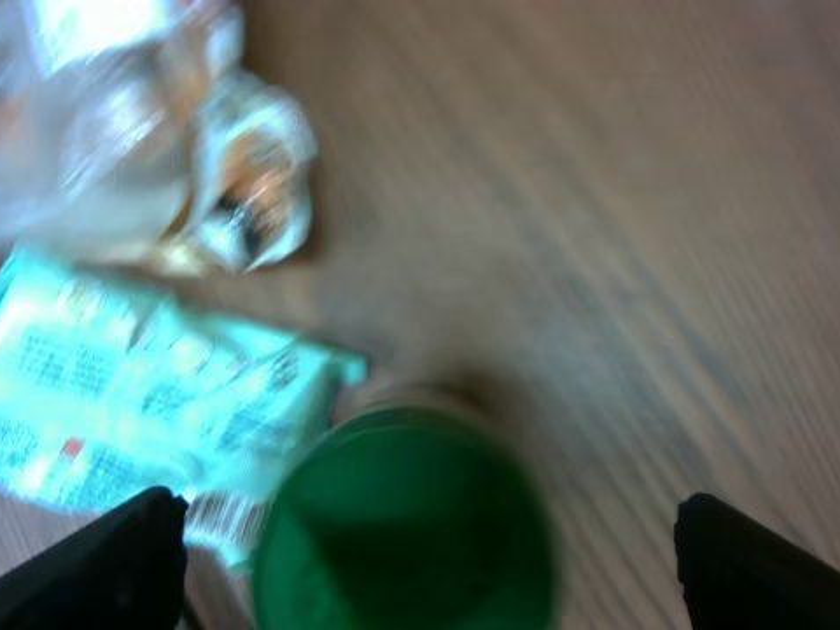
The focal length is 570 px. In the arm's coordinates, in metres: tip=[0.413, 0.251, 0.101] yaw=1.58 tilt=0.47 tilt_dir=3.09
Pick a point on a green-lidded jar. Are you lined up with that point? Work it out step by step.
Green-lidded jar: pixel (408, 545)
Spot straight below the gripper: (441, 487)
Gap right in the image ≈ -0.007 m
Gap up in the image ≈ -0.011 m
Image right, in the arm's axes = (cos(yaw), sin(yaw)) = (cos(1.58), sin(1.58)) = (-0.009, 1.000)
Image up, in the arm's axes = (-sin(yaw), cos(yaw)) = (-1.000, -0.009)
Move = gap right × image right + gap up × image up = -0.007 × (-0.009, 1.000) + (-0.011) × (-1.000, -0.009) = (0.011, -0.007) m
New position = tip + move = (0.413, 0.251) + (0.011, -0.007) = (0.424, 0.244) m
Distance to move = √(0.011² + (-0.007)²) = 0.013 m
Lined up (within 0.02 m)? 0.013 < 0.02, so yes
